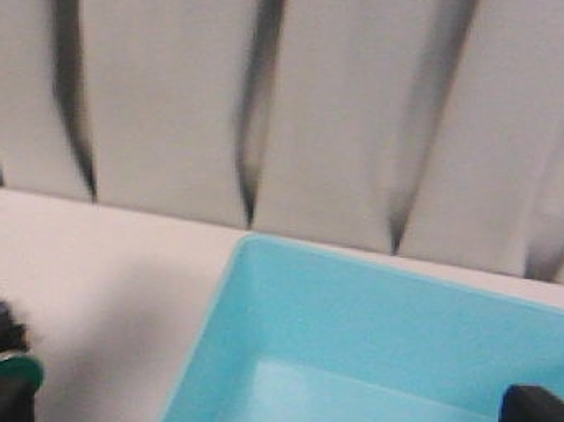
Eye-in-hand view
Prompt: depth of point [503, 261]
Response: 62.6 cm

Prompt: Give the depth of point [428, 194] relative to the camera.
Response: 59.0 cm

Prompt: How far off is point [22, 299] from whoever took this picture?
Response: 56.7 cm

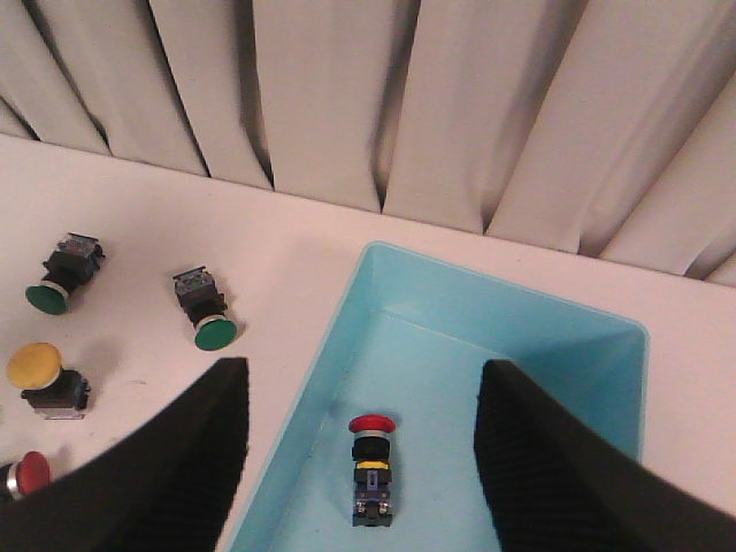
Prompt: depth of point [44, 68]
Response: 56.2 cm

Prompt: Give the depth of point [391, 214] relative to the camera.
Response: 63.7 cm

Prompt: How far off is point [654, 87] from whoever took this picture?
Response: 41.3 cm

